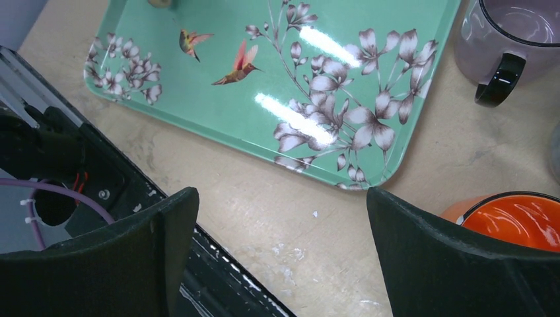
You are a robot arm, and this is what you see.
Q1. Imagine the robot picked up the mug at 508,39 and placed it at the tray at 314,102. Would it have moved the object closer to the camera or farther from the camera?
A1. Farther.

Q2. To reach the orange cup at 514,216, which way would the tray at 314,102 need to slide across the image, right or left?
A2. Right.

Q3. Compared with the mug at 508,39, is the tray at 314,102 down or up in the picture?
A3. Down.

